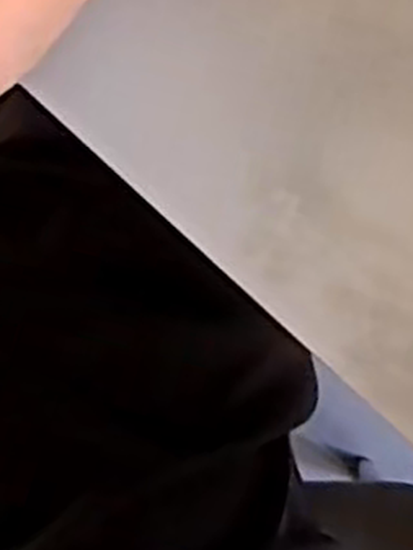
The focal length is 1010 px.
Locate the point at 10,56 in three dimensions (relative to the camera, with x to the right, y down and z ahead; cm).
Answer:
(-4.9, -5.5, 25.5)

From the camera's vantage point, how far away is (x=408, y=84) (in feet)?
0.88

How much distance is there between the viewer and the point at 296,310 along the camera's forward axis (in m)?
0.27

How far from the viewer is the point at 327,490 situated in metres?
0.54

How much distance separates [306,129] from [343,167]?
0.57 inches

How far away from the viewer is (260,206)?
0.27 metres

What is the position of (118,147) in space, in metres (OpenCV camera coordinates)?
(-0.024, -0.035, 0.276)

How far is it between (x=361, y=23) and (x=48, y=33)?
0.279ft

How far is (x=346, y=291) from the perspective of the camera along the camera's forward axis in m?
0.27

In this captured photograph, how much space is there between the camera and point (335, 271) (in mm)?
267

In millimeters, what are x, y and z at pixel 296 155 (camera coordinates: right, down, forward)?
(24, -32, 271)

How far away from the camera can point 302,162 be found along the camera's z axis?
0.27 m

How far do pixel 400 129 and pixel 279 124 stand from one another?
0.03m

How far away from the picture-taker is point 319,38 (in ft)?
0.90

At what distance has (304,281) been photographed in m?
0.27

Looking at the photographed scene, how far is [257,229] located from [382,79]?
0.05m

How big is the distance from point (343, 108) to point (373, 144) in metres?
0.01
